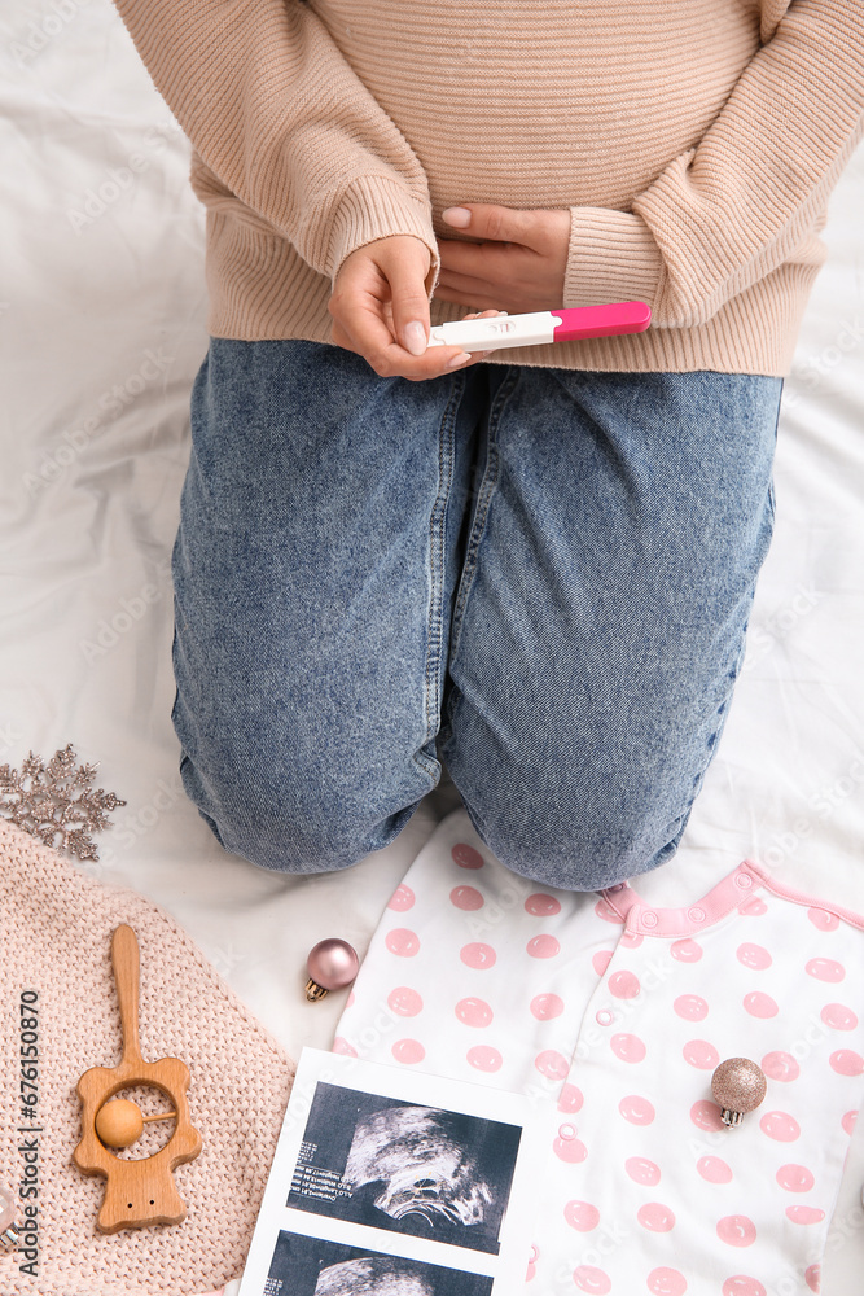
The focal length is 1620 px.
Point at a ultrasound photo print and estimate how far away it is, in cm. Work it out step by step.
Position in the image: (406, 1168)
Opposite edges: (302, 1145), (509, 1191)
Span in the image = sqrt((509 - 302)**2 + (1191 - 1145)**2) = 212 px
Real span ~ 11.0 cm
Distance = focal length * real span / span in the image = 1620 * 11.0 / 212 = 84.1 cm
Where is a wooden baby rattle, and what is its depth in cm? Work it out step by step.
Position in the image: (127, 1121)
Opposite edges: (125, 924), (140, 1227)
Span in the image = sqrt((140 - 125)**2 + (1227 - 924)**2) = 303 px
Real span ~ 15.7 cm
Distance = focal length * real span / span in the image = 1620 * 15.7 / 303 = 83.9 cm
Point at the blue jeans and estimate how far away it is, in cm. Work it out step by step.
Position in the image: (463, 603)
Opposite edges: (178, 634), (758, 567)
Span in the image = sqrt((758 - 178)**2 + (634 - 567)**2) = 584 px
Real span ~ 31.9 cm
Distance = focal length * real span / span in the image = 1620 * 31.9 / 584 = 88.5 cm
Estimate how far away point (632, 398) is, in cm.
88.8
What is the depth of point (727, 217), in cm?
82.6
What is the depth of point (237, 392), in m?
0.91
